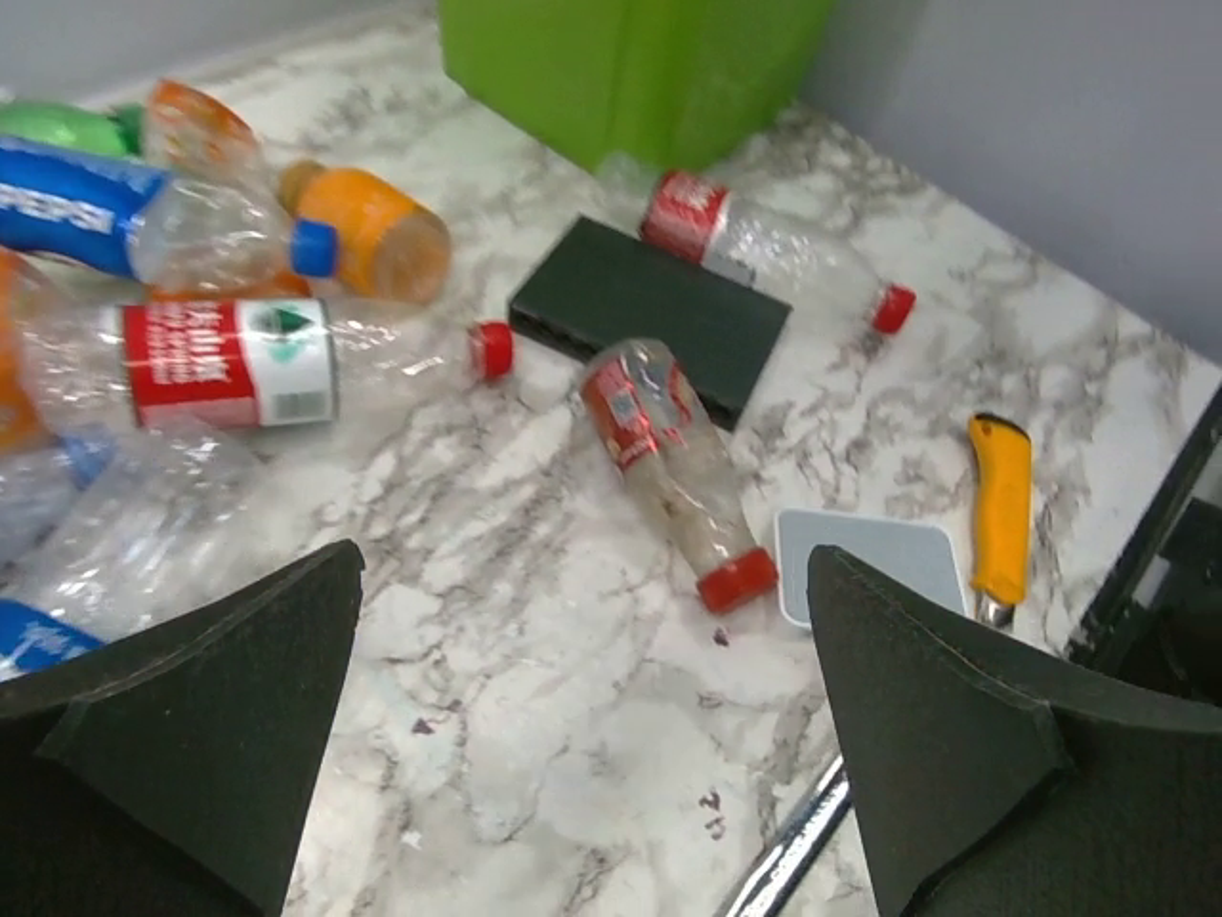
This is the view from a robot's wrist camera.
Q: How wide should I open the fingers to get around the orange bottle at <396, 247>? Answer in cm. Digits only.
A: 5.8
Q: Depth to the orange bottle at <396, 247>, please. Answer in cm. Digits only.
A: 43.0
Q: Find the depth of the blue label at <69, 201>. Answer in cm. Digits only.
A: 37.0
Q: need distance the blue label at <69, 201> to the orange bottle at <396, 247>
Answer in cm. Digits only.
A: 15.9
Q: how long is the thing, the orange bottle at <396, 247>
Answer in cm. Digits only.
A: 12.2
